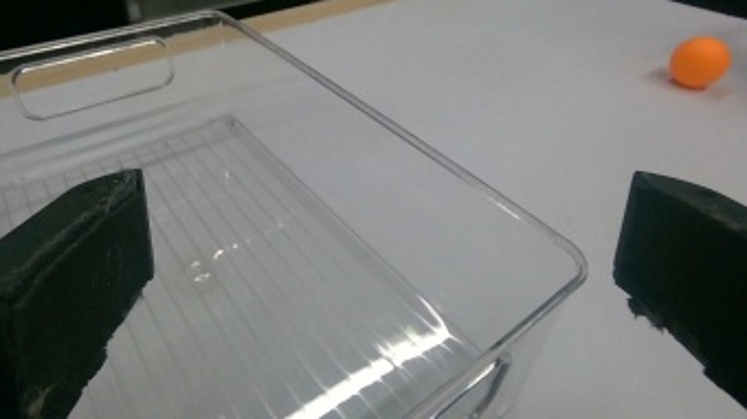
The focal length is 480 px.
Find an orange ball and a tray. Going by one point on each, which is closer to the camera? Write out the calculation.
Orange ball: at (701, 58), depth ≈ 37.5 cm
Tray: at (361, 281), depth ≈ 22.9 cm
Compare the depths: 22.9 < 37.5
Answer: tray
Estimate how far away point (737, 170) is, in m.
0.309
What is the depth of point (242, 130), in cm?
33.3
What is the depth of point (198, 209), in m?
0.268
